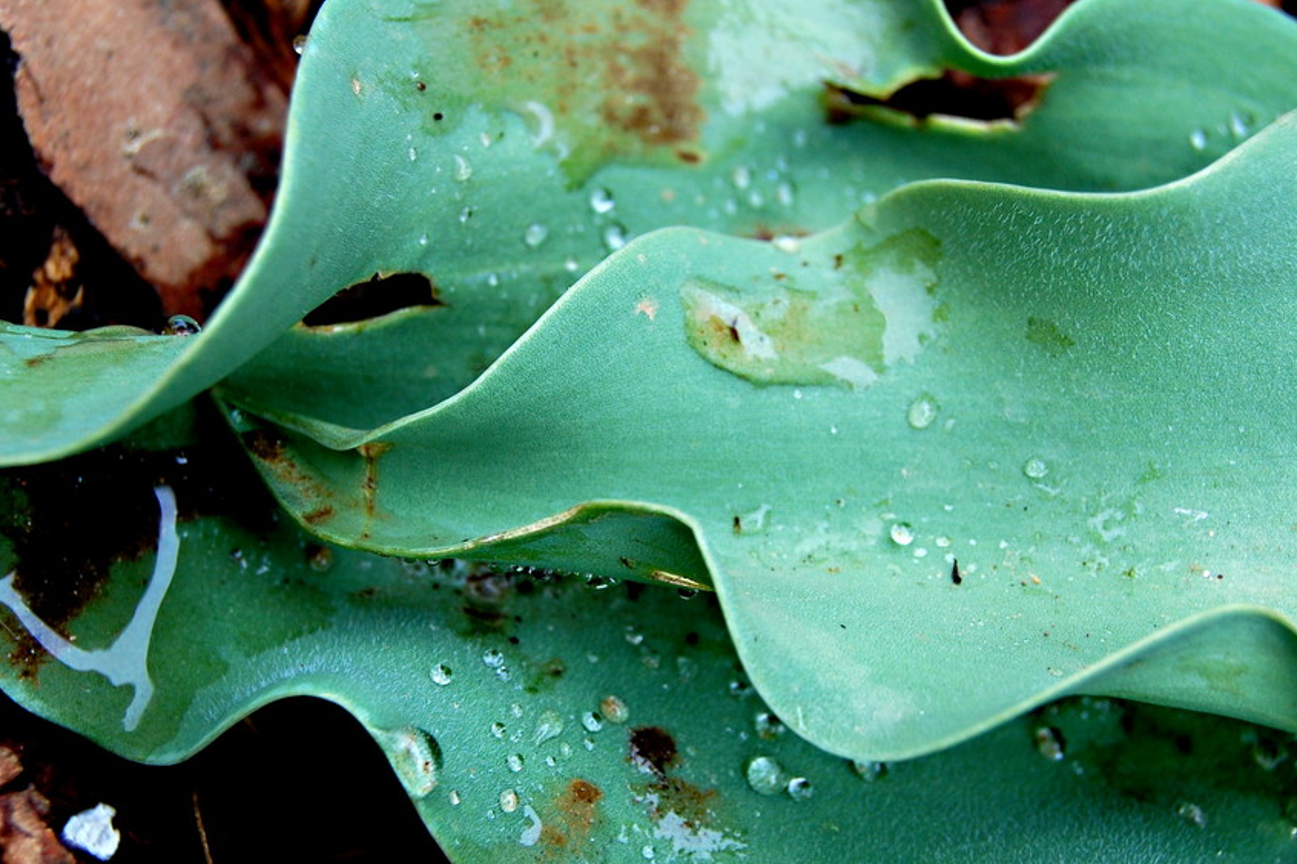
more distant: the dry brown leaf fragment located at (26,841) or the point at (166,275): the point at (166,275)
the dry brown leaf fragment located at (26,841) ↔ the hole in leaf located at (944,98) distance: 11.4cm
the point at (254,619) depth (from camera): 12.3cm
